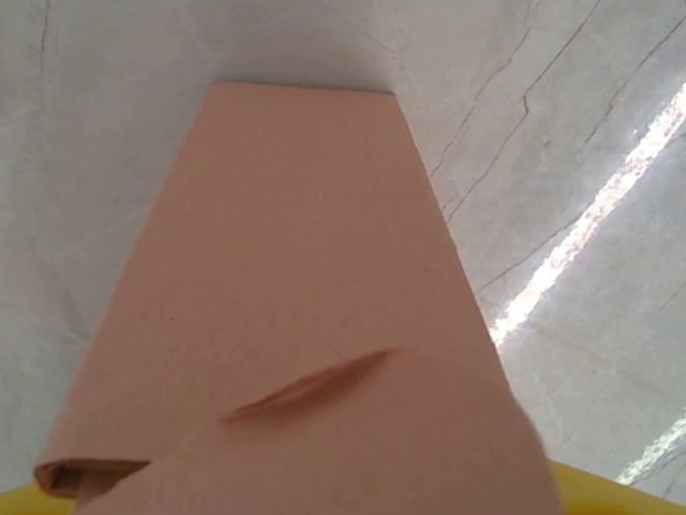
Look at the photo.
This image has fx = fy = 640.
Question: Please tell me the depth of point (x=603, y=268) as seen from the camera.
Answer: 15.7 cm

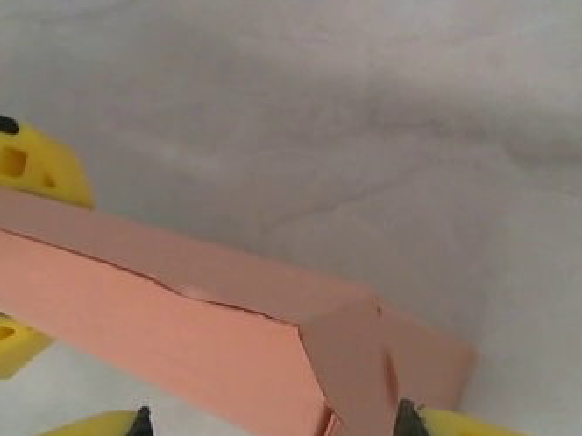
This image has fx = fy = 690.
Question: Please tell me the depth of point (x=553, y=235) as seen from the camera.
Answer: 25.1 cm

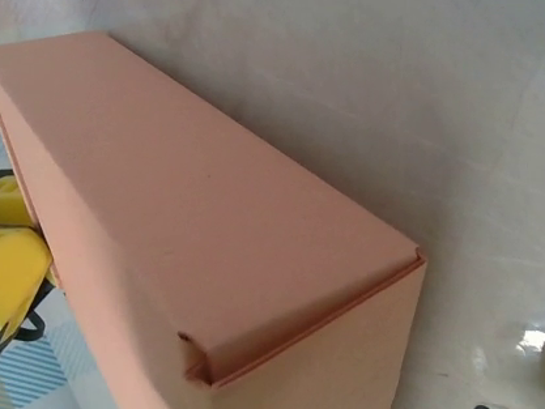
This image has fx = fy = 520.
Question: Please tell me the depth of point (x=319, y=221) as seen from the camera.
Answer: 8.8 cm

